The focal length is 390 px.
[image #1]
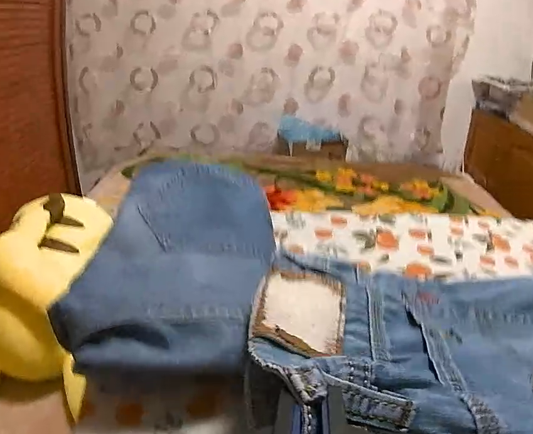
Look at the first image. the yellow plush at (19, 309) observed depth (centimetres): 44.7
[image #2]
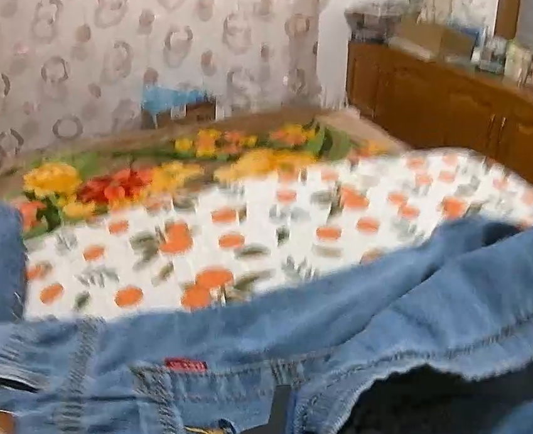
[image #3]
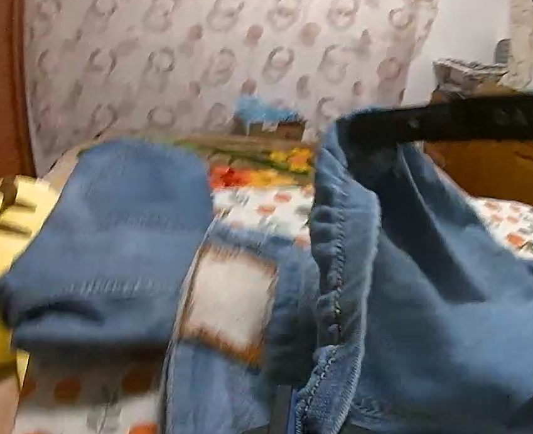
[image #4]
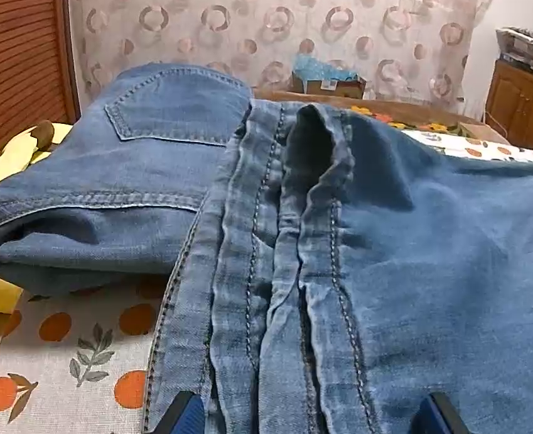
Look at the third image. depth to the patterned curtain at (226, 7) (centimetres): 178.0
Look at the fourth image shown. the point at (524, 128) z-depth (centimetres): 164.4
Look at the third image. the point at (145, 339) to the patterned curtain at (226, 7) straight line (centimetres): 195.3
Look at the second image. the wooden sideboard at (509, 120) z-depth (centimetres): 120.1
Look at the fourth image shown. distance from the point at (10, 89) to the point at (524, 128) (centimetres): 209.4
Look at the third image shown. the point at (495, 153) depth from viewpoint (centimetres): 163.2
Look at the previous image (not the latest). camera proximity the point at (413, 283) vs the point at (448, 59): point at (413, 283)
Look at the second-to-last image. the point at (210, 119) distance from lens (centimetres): 203.5
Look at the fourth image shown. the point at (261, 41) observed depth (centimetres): 185.0
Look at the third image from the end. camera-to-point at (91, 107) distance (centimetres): 173.3
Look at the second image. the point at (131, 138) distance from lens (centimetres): 130.3
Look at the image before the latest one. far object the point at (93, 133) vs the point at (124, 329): point at (93, 133)
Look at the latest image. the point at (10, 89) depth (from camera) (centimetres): 74.7
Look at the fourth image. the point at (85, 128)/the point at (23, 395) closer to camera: point at (23, 395)
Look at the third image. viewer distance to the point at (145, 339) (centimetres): 20.6
